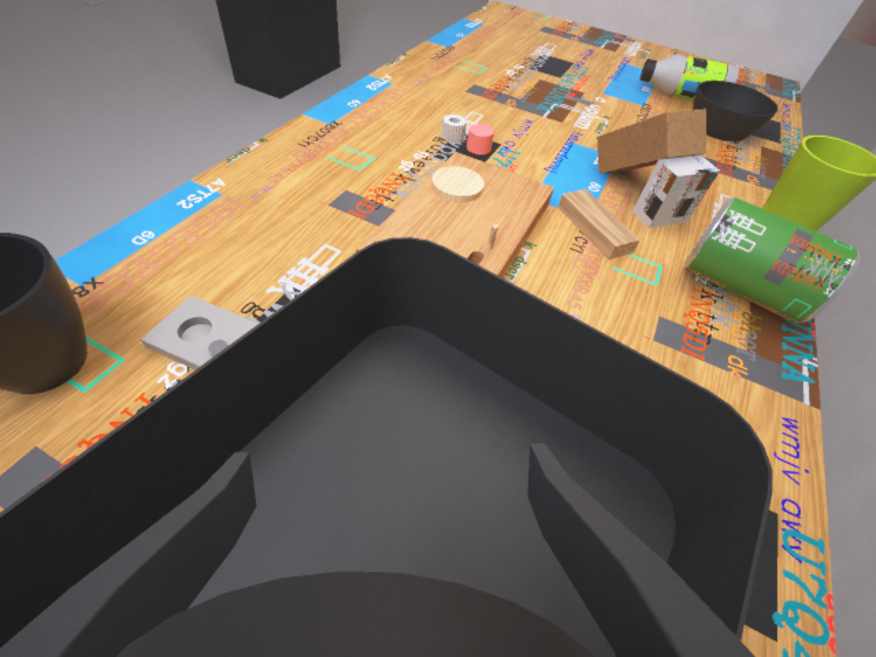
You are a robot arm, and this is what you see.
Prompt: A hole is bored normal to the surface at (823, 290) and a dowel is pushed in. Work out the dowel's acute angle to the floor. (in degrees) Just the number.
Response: 25

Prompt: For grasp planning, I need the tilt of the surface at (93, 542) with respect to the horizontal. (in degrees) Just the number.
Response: 90

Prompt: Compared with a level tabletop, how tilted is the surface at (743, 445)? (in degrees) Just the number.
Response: 90

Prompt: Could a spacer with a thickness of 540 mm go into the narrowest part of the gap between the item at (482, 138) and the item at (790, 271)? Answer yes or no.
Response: no

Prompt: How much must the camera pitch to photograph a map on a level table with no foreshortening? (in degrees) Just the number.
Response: 40

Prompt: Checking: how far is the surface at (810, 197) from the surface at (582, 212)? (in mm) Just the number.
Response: 209

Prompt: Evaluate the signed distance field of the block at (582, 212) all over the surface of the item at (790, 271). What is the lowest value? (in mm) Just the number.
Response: 45

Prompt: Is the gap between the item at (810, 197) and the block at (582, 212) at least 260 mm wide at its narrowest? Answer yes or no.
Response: no

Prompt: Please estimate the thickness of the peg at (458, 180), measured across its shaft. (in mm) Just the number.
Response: 52

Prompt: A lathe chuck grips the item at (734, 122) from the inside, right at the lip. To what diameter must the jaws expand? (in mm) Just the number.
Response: 104

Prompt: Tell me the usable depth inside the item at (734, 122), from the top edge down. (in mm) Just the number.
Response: 42

